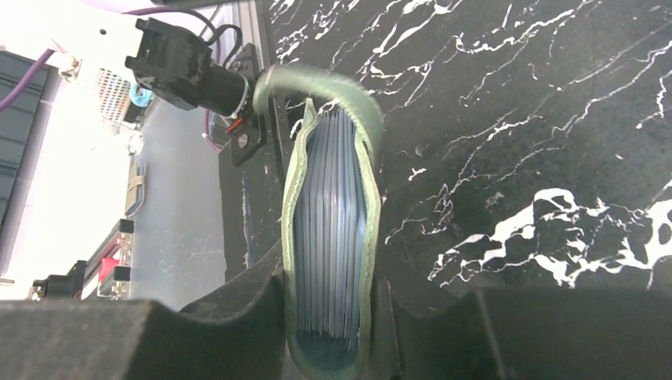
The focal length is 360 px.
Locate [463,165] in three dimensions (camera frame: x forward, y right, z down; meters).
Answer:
(0.248, 0.089, -0.017)

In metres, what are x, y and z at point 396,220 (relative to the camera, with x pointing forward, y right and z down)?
(0.279, 0.047, 0.024)

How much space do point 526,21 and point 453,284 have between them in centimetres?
18.4

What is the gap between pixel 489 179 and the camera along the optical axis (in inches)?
9.18

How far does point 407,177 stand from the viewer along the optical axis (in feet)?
0.92

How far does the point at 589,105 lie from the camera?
0.659 ft

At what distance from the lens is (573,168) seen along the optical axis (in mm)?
200

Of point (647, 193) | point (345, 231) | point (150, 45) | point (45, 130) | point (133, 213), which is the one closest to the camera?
point (345, 231)

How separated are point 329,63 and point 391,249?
0.735 feet

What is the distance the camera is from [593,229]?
18.6 centimetres

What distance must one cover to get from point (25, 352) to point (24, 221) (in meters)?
2.44

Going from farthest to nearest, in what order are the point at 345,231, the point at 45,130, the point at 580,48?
the point at 45,130 > the point at 580,48 > the point at 345,231

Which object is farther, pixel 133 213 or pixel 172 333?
pixel 133 213

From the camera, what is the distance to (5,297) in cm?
81.6

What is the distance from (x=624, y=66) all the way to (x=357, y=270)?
200mm

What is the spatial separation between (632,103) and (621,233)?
2.74 inches

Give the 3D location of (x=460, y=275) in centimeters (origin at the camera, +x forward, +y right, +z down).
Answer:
(23.1, 8.1, 5.6)

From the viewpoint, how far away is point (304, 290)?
0.10 metres

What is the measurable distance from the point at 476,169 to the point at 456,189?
0.02 meters

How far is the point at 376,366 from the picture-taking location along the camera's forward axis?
0.09m

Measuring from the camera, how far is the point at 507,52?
24.4cm

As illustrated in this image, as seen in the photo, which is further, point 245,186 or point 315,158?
point 245,186

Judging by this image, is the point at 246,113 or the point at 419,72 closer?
the point at 419,72
